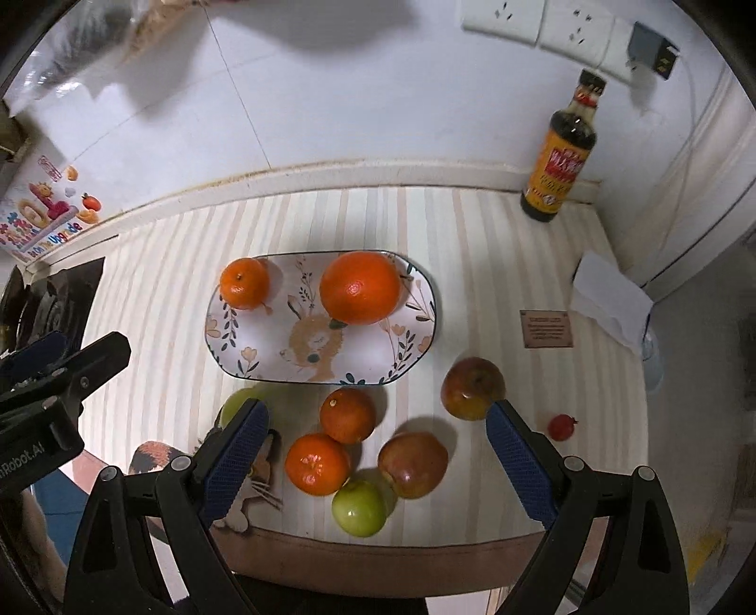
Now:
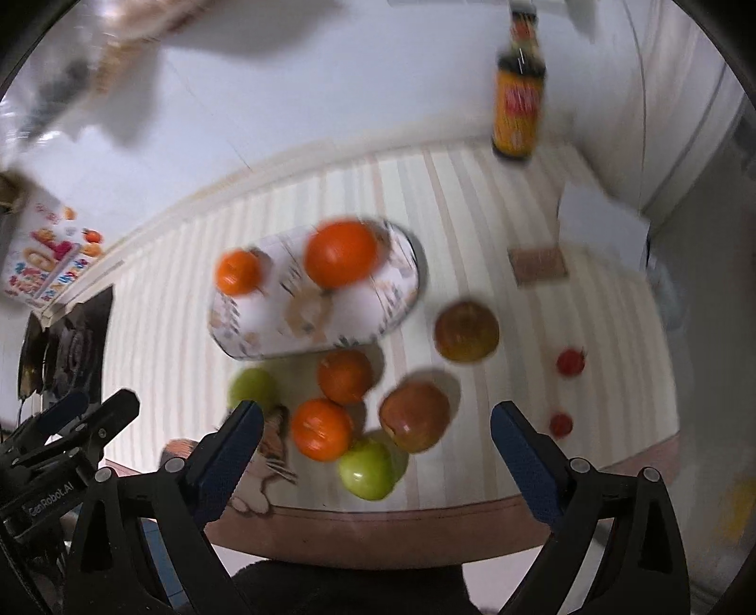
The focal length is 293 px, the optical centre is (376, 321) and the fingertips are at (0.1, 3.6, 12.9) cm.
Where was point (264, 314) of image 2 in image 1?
[266, 332]
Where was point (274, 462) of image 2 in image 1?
[260, 485]
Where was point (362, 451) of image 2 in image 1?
[357, 491]
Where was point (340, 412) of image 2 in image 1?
[339, 450]
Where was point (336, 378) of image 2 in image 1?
[340, 418]
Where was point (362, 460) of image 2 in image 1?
[358, 500]
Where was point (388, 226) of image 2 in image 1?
[410, 266]
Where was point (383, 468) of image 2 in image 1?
[377, 510]
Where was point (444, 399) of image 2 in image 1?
[444, 452]
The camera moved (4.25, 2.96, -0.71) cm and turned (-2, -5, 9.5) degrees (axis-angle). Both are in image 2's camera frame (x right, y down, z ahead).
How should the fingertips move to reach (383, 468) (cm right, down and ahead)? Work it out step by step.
Match in image 1: (377, 510)
Lens distortion: too large to triangulate
Depth ~ 23.8 cm
Right of the camera ~ 0.7 cm
Down from the camera ~ 13.1 cm
From the fingertips = (right, down, depth) - fingertips = (0.7, 13.1, 23.8) - (0.1, 3.6, 12.9) = (0.6, 9.5, 10.9) cm
Is that point where the fingertips would close? no
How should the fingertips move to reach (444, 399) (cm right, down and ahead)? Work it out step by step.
Match in image 1: (444, 452)
Lens distortion: too large to triangulate
Depth ~ 25.0 cm
Right of the camera ~ 6.0 cm
Down from the camera ~ 6.9 cm
From the fingertips = (right, down, depth) - fingertips = (6.0, 6.9, 25.0) - (0.1, 3.6, 12.9) = (5.9, 3.3, 12.1) cm
Is that point where the fingertips would close? no
